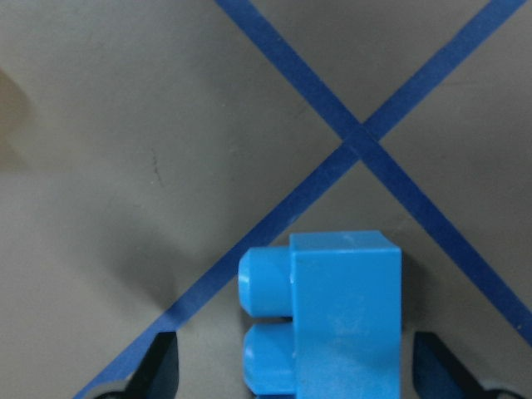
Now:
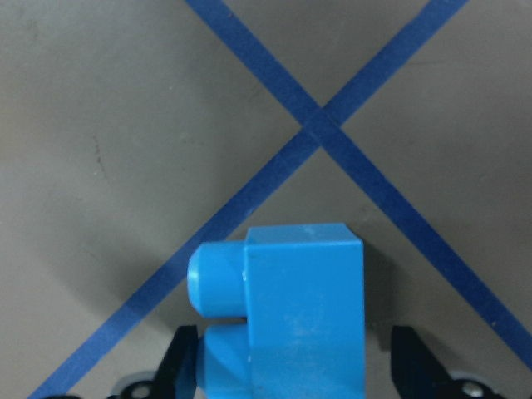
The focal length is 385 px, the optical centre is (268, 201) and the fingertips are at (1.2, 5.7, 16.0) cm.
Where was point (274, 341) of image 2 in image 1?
[318, 339]
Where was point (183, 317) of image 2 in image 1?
[228, 315]
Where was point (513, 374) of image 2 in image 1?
out of view
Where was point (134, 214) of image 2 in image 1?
[186, 220]
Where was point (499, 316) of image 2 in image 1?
[524, 320]
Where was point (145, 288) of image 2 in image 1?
[196, 287]
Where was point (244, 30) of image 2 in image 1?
[292, 53]
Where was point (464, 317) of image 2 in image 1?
[490, 320]
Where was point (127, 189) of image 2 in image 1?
[181, 197]
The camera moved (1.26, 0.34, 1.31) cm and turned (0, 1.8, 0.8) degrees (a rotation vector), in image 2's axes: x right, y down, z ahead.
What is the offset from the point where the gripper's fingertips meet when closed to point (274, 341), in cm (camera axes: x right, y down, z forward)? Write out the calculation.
In image 1: (318, 339)
Lens distortion: small
With the camera's turn undone = (318, 339) rotated by (0, -1.8, -0.8) degrees = (308, 338)
Disparity in x = 308 - 274 = 34 px
Pixels from centre = 308 - 268 = 40 px
Depth = (focal length × move right - pixels from centre × move ahead) / disparity = (385 × 1.26 - 40 × 1.31) / 34 = (485.1 - 52.4) / 34 = 432.7 / 34 = 12.7 cm
Right of the camera = (x - centre x) × depth / focal length = (274 - 268) × 12.7 / 385 = 0.2 cm
Down from the camera = (y - centre y) × depth / focal length = (341 - 201) × 12.7 / 385 = 4.6 cm
Offset = (right, down, depth) - fingertips = (0.2, 4.6, 12.7) - (1.2, 5.7, 16.0) = (-1.0, -1.1, -3.3) cm
Between the fingers? maybe
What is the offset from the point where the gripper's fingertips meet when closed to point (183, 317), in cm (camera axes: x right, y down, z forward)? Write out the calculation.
In image 1: (228, 315)
Lens distortion: small
With the camera's turn undone = (228, 315) rotated by (0, -1.8, -0.8) degrees = (217, 316)
Disparity in x = 217 - 183 = 34 px
Pixels from centre = 217 - 268 = -51 px
Depth = (focal length × move right - pixels from centre × move ahead) / disparity = (385 × 1.26 - (-51) × 1.31) / 34 = (485.1 - (-66.81)) / 34 = 551.91 / 34 = 16.2 cm
Right of the camera = (x - centre x) × depth / focal length = (183 - 268) × 16.2 / 385 = -3.6 cm
Down from the camera = (y - centre y) × depth / focal length = (317 - 201) × 16.2 / 385 = 4.9 cm
Offset = (right, down, depth) - fingertips = (-3.6, 4.9, 16.2) - (1.2, 5.7, 16.0) = (-4.8, -0.8, 0.2) cm
Between the fingers? maybe
